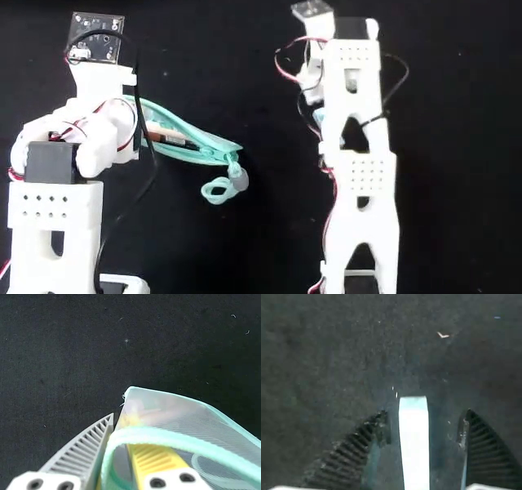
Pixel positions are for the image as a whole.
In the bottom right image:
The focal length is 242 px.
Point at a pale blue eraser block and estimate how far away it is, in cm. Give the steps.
Pixel: (414, 442)
Opposite edges: (400, 445), (429, 444)
Span in pixels = √((429 - 400)² + (445 - 444)²) = 29 px
Real span ≈ 1.7 cm
Distance from the camera = focal length · real span / span in pixels = 242 · 1.7 / 29 = 14.2 cm
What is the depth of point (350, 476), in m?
0.09
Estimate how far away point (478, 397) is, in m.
0.15
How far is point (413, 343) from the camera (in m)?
0.14
